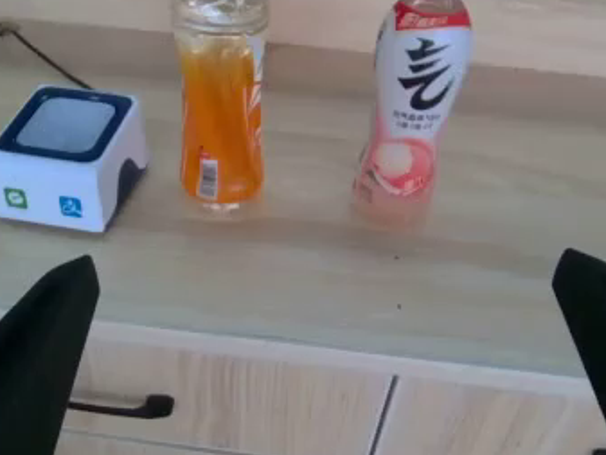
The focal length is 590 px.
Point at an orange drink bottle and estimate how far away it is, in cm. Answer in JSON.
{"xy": [218, 96], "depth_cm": 42.2}
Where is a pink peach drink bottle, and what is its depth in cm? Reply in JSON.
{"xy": [414, 96], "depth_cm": 41.3}
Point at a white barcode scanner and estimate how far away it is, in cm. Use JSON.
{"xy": [65, 159], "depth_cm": 44.3}
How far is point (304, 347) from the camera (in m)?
0.414
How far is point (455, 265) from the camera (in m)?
0.481
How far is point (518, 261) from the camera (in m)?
0.490
